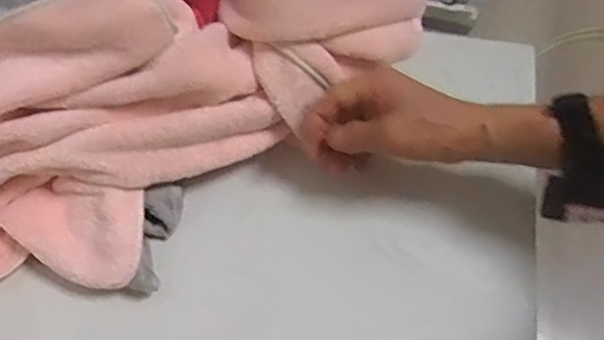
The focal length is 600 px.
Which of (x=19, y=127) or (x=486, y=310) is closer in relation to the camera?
(x=19, y=127)

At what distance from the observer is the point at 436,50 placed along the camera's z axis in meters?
0.610

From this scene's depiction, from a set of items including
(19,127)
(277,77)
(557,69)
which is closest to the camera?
(19,127)

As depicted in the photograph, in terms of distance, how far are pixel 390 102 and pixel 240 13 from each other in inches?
5.82

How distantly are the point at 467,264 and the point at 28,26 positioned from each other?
398 millimetres

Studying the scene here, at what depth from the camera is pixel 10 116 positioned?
44.1 centimetres

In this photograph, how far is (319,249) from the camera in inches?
21.01

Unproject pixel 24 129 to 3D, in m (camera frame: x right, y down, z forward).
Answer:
(-0.217, -0.032, 0.448)

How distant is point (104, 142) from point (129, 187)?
4.6 centimetres

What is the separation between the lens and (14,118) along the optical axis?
0.443m

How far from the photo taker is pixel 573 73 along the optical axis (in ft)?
4.123

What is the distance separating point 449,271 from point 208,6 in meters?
0.303

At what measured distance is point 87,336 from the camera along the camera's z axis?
0.500 metres

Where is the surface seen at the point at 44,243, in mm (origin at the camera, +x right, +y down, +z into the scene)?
(-218, 61, 496)

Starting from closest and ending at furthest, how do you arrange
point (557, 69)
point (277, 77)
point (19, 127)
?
point (19, 127), point (277, 77), point (557, 69)

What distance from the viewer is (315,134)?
50.2 centimetres

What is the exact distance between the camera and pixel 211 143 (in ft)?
1.662

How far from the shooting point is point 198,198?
527 mm

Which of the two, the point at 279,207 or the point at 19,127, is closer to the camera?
the point at 19,127

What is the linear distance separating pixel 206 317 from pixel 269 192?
0.118 meters

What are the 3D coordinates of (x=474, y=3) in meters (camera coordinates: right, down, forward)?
(0.328, -0.322, 1.157)

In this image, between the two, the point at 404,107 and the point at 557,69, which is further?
the point at 557,69

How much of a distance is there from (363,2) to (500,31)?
3.323 feet
